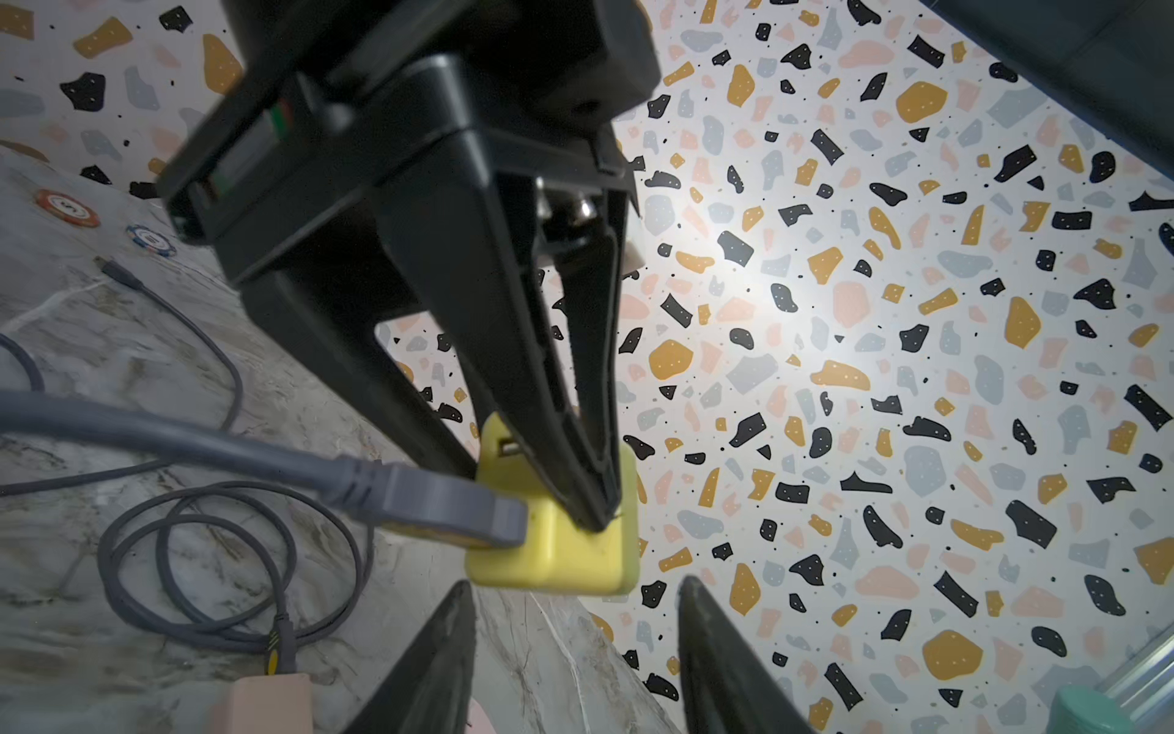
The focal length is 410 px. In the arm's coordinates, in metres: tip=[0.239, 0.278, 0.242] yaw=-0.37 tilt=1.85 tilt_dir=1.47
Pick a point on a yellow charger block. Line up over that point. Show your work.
Yellow charger block: at (558, 558)
Going straight down, the gripper lands at: (580, 599)
Offset right in the image ≈ -0.014 m
Offset up in the image ≈ -0.009 m (as if seen from straight overhead; perspective puts the point's pixel above the landing spot)
Image right, in the arm's axes = (cos(yaw), sin(yaw)) = (cos(-0.37), sin(-0.37)) = (0.932, -0.362)
Image up, in the arm's axes = (-sin(yaw), cos(yaw)) = (0.362, 0.932)
Move = offset right × image right + offset up × image up = -0.014 × (0.932, -0.362) + (-0.009) × (0.362, 0.932) = (-0.016, -0.003) m
Target = tip + move = (0.239, 0.278) + (-0.016, -0.003) = (0.223, 0.275) m
Distance to move = √((-0.016)² + (-0.003)²) = 0.016 m
Already lined up (within 0.02 m)? 0.016 < 0.02, so yes
